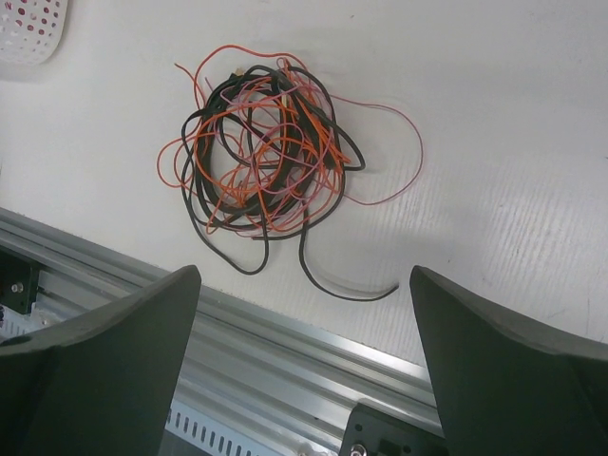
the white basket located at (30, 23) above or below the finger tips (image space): Above.
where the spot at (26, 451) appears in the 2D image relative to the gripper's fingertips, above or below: Below.
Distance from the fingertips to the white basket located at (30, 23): 42.5 centimetres.
